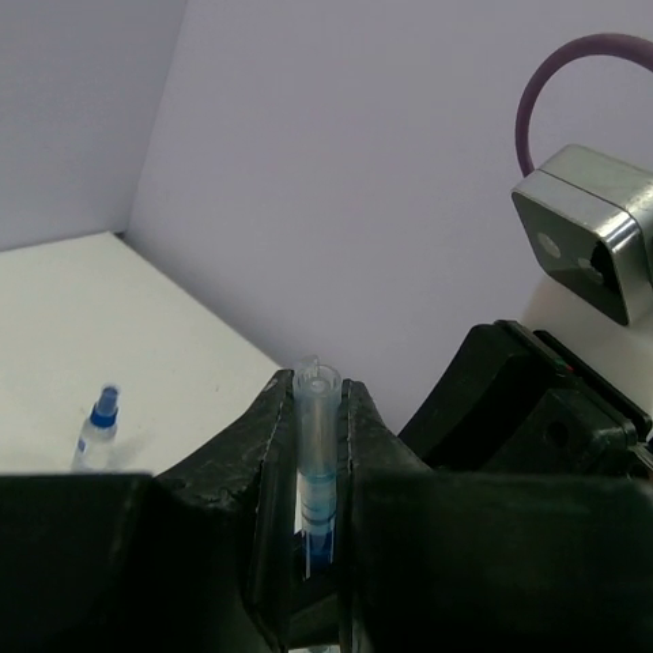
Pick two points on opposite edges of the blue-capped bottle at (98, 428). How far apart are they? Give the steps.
Real size ~ 2.9 cm
Opposite edges: (84, 426), (116, 432)
Apparent size = sqrt((116 - 84)**2 + (432 - 426)**2) = 33 px
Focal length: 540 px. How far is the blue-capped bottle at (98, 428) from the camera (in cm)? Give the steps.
Depth = focal length * real size / apparent size = 540 * 2.9 / 33 = 47.5 cm
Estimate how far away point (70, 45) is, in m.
0.654
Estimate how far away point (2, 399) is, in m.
0.573
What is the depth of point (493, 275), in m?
0.689
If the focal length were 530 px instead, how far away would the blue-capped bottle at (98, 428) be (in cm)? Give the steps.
Depth = focal length * real size / apparent size = 530 * 2.9 / 33 = 46.6 cm
